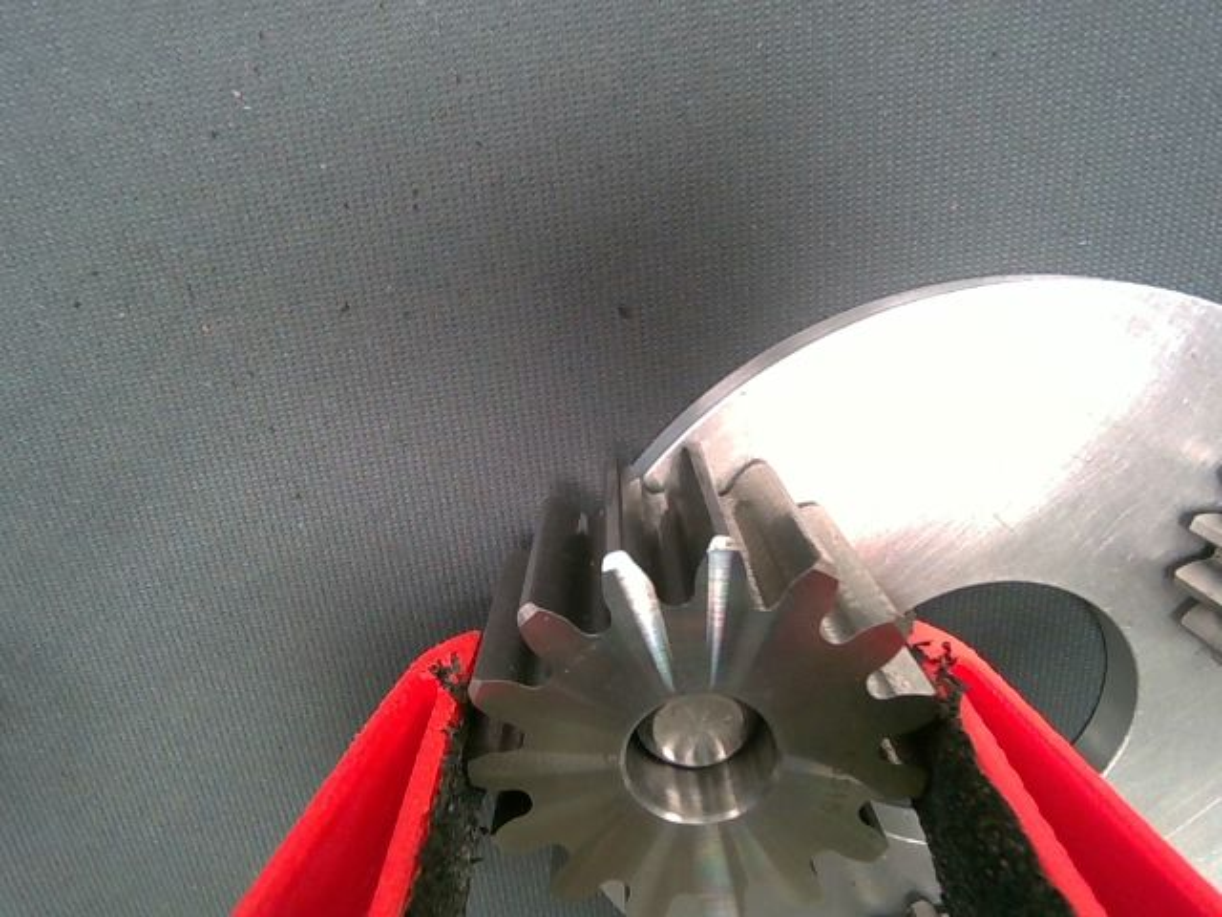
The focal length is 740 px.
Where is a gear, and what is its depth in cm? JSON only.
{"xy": [701, 717], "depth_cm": 8.1}
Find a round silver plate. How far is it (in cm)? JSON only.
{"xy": [1007, 428], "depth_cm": 9.8}
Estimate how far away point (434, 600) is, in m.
0.113
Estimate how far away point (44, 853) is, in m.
0.128
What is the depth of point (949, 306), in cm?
9.1
